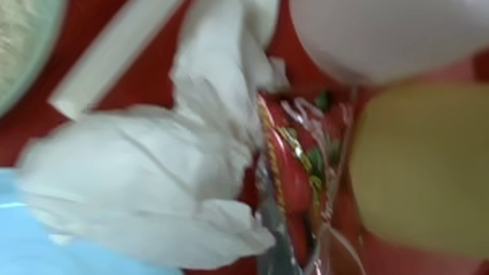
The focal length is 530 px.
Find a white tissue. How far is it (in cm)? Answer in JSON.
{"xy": [131, 177], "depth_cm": 15.2}
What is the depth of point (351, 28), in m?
0.196
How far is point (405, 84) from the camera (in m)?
0.231
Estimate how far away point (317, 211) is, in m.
0.199
